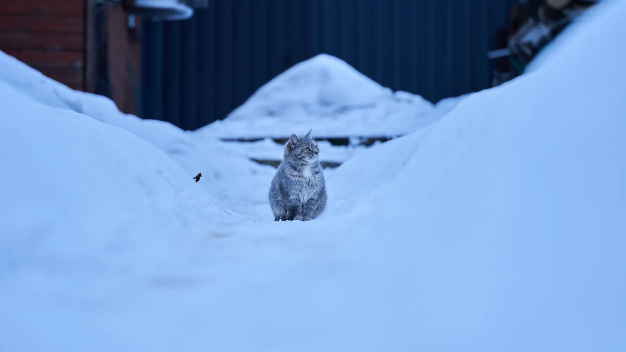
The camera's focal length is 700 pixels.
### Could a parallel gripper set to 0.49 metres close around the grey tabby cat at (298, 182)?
Yes.

